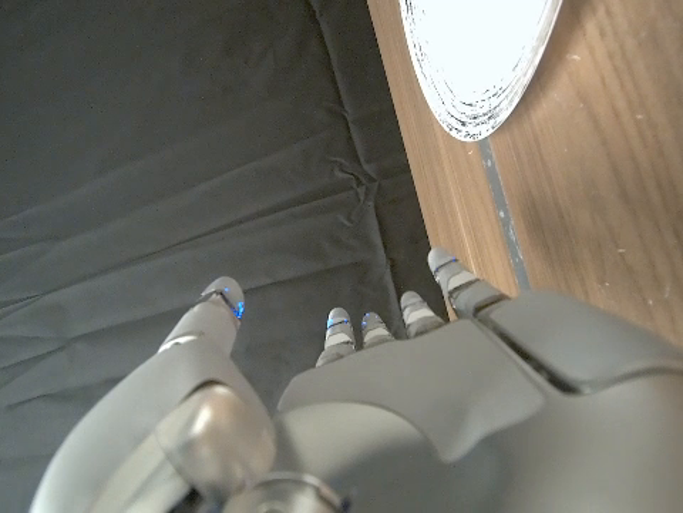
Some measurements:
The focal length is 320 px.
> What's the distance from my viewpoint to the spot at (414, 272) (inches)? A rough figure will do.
19in.
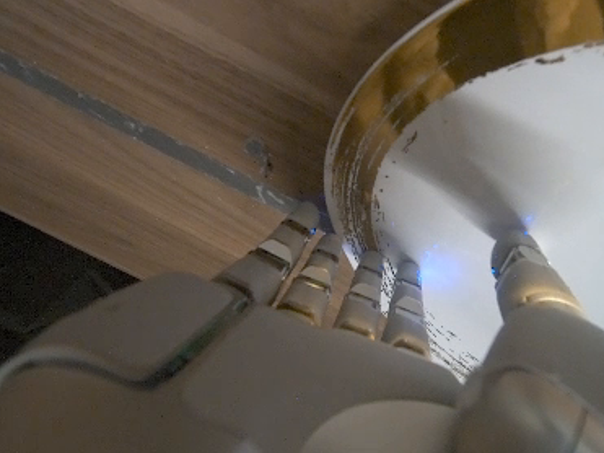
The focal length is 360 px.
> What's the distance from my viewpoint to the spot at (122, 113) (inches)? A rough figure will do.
8in.
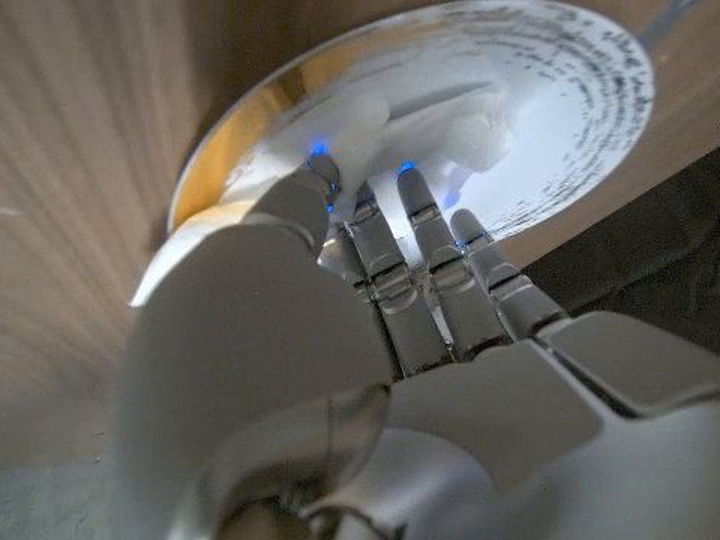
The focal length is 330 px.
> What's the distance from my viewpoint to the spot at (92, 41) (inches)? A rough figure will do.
3in.
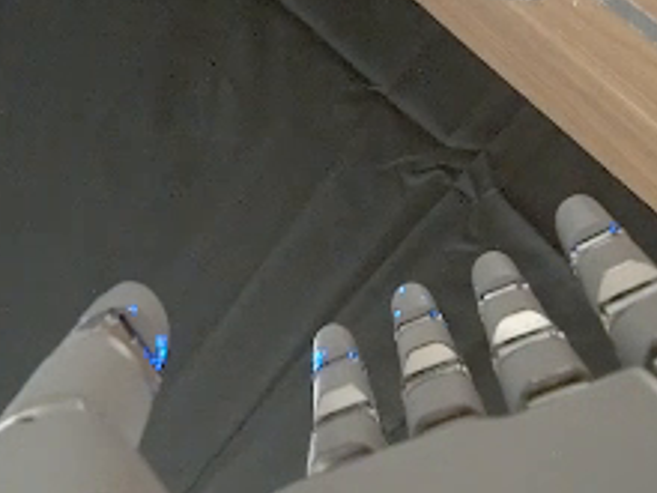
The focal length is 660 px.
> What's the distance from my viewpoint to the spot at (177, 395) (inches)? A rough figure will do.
26in.
